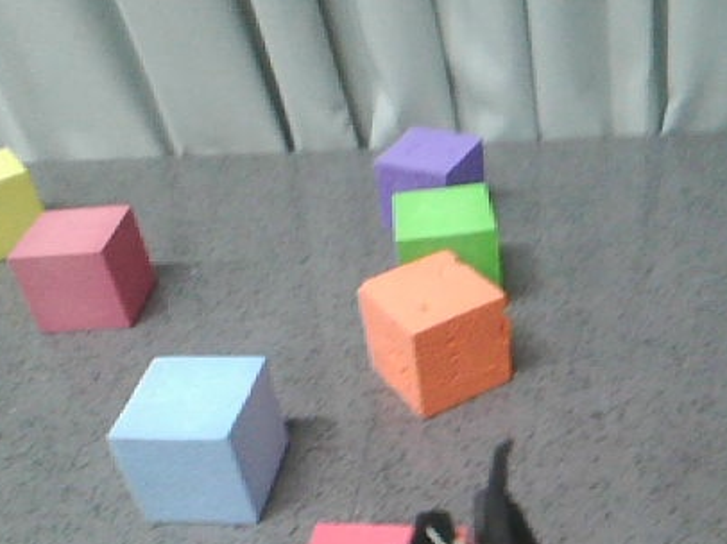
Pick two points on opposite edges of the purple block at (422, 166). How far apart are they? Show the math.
Real size ≈ 7.9 cm
Endpoints: (379, 188), (478, 139)
Apparent size = √((478 − 379)² + (188 − 139)²) = 110 px
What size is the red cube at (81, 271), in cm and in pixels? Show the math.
Real size ≈ 8.1 cm
Endpoints: (76, 208), (86, 327)
Apparent size = √((86 − 76)² + (327 − 208)²) = 119 px
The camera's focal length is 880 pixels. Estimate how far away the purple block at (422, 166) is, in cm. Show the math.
Distance = focal length × real size ÷ apparent size = 880 × 7.9 ÷ 110 = 63.2 cm
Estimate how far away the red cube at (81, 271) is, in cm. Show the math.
Distance = focal length × real size ÷ apparent size = 880 × 8.1 ÷ 119 = 59.9 cm
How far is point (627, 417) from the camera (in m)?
0.47
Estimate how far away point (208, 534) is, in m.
0.44
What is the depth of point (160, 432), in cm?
41.0
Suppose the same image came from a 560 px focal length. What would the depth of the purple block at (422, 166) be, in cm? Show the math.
Distance = focal length × real size ÷ apparent size = 560 × 7.9 ÷ 110 = 40.2 cm
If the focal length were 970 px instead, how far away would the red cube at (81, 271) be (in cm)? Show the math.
Distance = focal length × real size ÷ apparent size = 970 × 8.1 ÷ 119 = 66.0 cm
